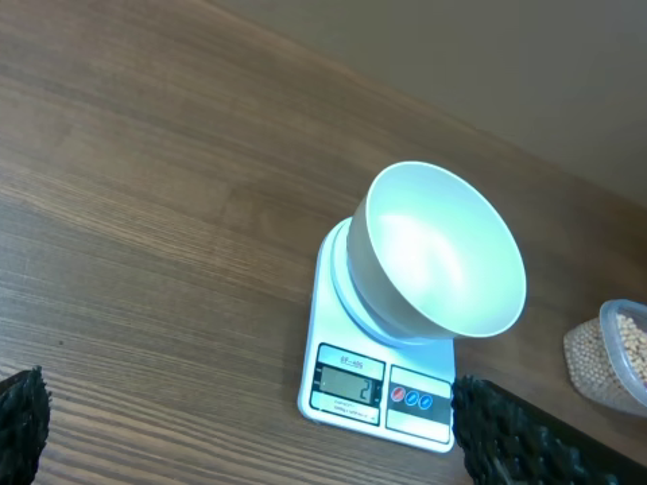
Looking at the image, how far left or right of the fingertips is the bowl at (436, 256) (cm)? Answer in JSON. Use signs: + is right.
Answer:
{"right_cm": 17.7}
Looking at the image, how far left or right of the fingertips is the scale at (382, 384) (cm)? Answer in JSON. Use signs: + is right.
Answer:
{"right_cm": 10.6}
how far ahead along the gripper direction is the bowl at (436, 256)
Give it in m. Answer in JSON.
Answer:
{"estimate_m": 0.321}
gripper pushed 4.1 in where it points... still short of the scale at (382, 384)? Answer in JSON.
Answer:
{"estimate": true}
